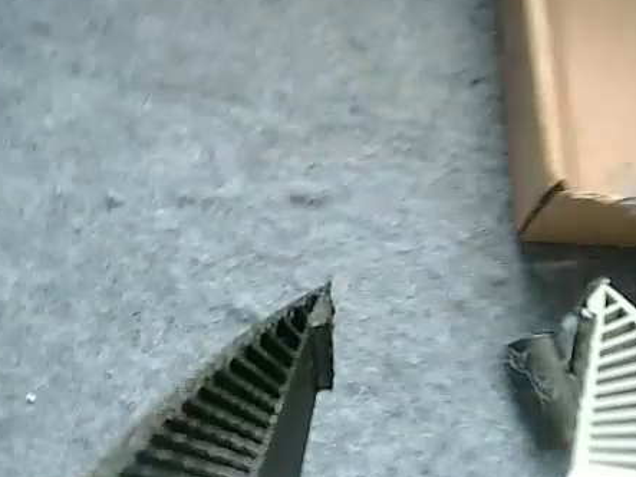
Tell me how far into the scene the spot at pixel column 388, row 84 sits, measured from the camera. Answer in inches.
10.1
Which is nearer in depth, the spot at pixel column 181, row 470 or the spot at pixel column 76, row 460?
spot at pixel column 181, row 470
How far away from the viewer does the spot at pixel column 65, row 121 sit in inches?
10.2
Please estimate how far the spot at pixel column 388, row 84 lies from the spot at pixel column 129, row 283. Answer in inches.
4.9
how far is it the spot at pixel column 530, row 318 to the spot at pixel column 181, row 470
Answer in inches.
6.3
Tell me how far into the scene the spot at pixel column 129, row 283 sits, measured from the camera. Answer in inches.
9.2
Where along the depth axis is the spot at pixel column 590, row 144, counting from the camera in inches?
9.4
